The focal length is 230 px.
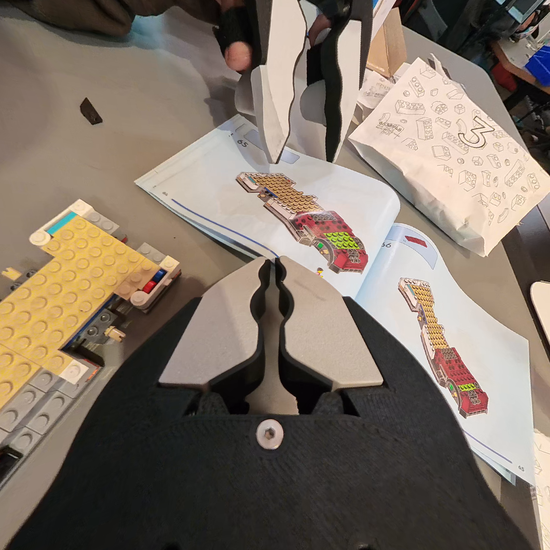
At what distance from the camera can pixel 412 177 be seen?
0.232 meters

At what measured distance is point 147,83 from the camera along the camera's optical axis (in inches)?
8.00

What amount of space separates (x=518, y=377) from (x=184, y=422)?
0.290 m

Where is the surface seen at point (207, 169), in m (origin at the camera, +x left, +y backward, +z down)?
(0.055, -0.189, -0.087)

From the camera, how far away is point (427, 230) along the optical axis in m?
0.254

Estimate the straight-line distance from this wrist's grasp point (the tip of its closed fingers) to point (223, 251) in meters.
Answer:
0.046

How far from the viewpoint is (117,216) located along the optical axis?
155 mm

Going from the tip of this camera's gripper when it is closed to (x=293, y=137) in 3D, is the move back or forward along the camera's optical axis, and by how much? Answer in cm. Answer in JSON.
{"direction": "forward", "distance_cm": 9.3}

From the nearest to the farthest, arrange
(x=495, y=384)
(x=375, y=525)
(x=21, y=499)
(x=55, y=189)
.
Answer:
1. (x=375, y=525)
2. (x=21, y=499)
3. (x=55, y=189)
4. (x=495, y=384)

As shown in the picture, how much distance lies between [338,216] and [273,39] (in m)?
0.115

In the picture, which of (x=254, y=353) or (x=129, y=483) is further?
(x=254, y=353)

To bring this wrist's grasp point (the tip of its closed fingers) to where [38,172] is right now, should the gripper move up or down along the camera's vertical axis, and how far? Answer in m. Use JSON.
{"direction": "up", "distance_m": 0.058}

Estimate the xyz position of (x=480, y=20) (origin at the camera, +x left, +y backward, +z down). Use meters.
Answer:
(-1.217, -1.369, -1.511)

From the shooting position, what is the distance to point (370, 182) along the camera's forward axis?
0.201 metres

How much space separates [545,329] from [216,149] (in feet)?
1.259

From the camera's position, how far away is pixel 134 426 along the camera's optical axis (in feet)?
0.179

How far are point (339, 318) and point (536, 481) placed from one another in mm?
242

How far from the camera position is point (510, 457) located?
169 millimetres

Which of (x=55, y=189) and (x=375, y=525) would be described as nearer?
(x=375, y=525)

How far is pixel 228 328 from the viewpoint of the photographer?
0.081 metres

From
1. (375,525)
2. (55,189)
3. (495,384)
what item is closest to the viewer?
(375,525)

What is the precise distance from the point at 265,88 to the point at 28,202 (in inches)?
6.38

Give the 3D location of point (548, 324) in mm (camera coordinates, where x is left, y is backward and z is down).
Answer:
(-300, -254, 54)

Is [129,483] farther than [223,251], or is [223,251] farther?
[223,251]

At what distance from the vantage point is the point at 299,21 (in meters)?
0.142

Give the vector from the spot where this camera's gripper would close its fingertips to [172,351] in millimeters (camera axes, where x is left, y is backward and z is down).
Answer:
(31, 71, 33)

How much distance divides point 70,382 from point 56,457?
0.111 ft
